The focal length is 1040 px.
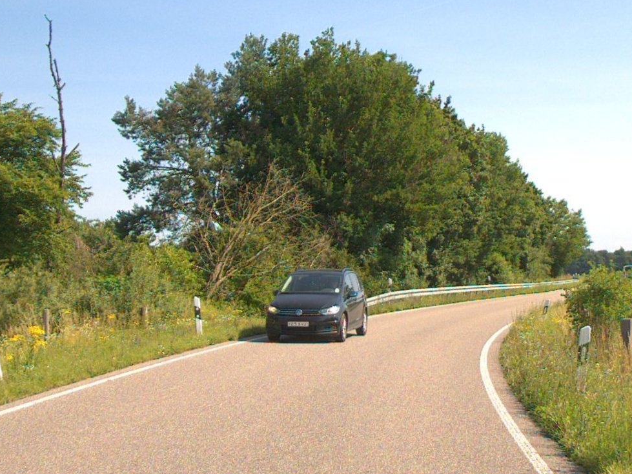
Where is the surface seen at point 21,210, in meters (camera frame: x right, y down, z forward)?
(-7.82, -0.68, 28.16)

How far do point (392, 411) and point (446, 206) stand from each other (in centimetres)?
4049

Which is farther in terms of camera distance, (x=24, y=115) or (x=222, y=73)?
(x=222, y=73)

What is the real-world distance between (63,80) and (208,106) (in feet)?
60.3

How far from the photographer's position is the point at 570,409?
10070mm

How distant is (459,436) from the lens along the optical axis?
980 centimetres

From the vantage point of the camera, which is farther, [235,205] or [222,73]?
[222,73]

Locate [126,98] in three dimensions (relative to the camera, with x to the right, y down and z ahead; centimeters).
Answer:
(-915, -636, 5102)

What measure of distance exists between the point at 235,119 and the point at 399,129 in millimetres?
10359

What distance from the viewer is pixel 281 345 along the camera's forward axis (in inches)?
875

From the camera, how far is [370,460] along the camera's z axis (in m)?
8.50

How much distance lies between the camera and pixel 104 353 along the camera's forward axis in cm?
1826

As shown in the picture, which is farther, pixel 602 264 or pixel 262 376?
pixel 602 264

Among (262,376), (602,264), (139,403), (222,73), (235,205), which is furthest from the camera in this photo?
(222,73)

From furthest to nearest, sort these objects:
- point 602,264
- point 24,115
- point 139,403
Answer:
point 24,115, point 602,264, point 139,403

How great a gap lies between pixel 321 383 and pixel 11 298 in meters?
15.0

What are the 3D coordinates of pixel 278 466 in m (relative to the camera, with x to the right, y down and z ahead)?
(-0.29, 1.71, 8.11)

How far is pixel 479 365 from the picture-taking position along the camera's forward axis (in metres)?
17.8

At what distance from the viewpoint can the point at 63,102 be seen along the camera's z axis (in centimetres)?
3087

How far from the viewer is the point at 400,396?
13.0m

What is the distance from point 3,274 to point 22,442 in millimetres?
18976

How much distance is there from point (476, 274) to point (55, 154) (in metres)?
48.6

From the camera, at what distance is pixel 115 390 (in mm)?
13533
